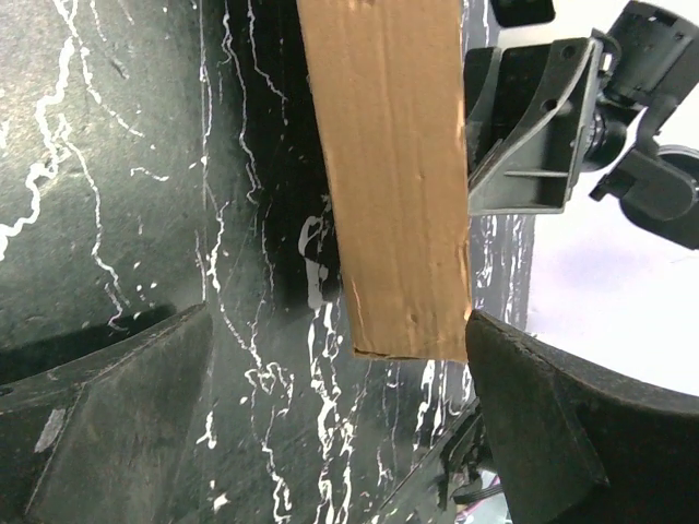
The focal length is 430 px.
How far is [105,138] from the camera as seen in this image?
0.413 ft

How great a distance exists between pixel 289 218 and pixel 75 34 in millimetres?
103

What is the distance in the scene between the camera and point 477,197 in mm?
230

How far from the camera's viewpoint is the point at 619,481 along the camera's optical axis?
6.6cm

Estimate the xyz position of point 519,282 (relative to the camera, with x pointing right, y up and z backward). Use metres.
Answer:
(0.250, -0.024, -0.601)

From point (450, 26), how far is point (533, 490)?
13.1 centimetres

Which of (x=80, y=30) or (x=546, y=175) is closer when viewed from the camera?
(x=80, y=30)

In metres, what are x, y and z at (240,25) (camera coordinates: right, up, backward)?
(-0.038, 0.091, -0.161)

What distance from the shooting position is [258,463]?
0.197m

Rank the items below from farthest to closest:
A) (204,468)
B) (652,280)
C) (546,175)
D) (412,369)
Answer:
(652,280) → (412,369) → (546,175) → (204,468)

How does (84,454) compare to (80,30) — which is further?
(80,30)

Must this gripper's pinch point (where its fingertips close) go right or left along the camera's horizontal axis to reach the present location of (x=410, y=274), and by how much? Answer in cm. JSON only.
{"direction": "right", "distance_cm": 2.9}

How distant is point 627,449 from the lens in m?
0.064

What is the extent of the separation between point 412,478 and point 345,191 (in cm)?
29.4

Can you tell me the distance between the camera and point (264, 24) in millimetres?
171

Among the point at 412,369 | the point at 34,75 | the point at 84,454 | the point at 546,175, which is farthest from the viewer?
the point at 412,369

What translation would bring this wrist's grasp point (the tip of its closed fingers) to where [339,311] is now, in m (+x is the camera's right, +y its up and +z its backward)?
(0.000, -0.007, -0.089)

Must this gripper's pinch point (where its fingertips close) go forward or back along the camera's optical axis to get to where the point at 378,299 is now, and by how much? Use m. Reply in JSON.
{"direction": "forward", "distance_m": 0.026}

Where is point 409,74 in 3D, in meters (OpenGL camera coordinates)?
(0.022, 0.062, -0.140)

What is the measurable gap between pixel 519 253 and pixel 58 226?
1.849ft

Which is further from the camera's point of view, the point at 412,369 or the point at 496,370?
the point at 412,369

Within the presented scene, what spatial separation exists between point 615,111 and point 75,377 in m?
0.372

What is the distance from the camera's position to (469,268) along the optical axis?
163 millimetres

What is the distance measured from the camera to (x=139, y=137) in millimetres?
134

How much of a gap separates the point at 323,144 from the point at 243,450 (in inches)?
5.31

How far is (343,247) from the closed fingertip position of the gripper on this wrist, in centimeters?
3.3

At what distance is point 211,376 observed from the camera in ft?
0.552
